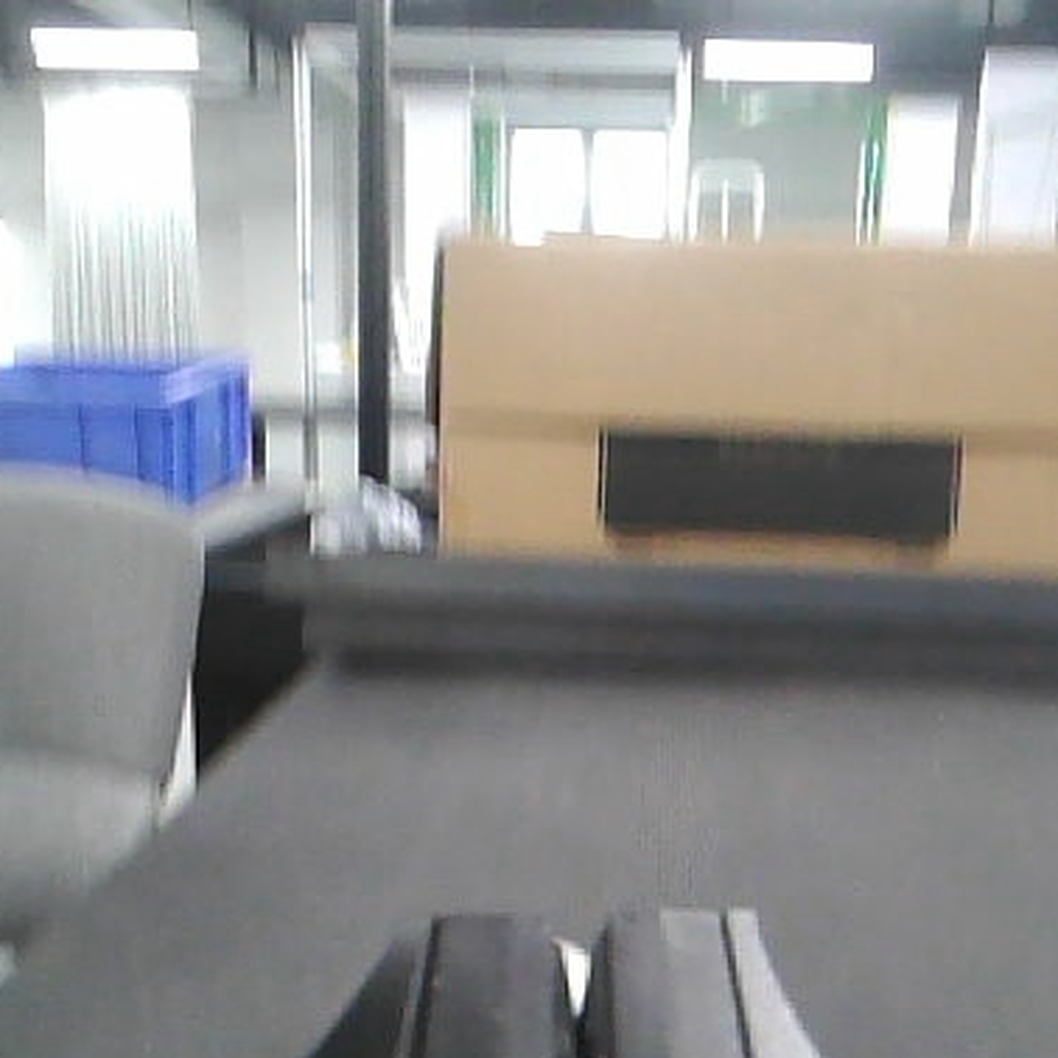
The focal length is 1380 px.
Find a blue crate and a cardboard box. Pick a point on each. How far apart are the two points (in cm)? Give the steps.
Blue crate: pixel (177, 446), depth ≈ 159.3 cm
Cardboard box: pixel (838, 404), depth ≈ 92.1 cm
Offset in the image plane ≈ 62.4 cm
Depth offset = 159.3 - 92.1 = 67.2 cm
Total distance = sqrt(offset in the image plane^2 + depth offset^2) = sqrt(62.4^2 + 67.2^2) = 91.7 cm
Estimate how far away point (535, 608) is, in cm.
93.7
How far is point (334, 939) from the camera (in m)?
0.523
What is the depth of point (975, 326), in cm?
90.9
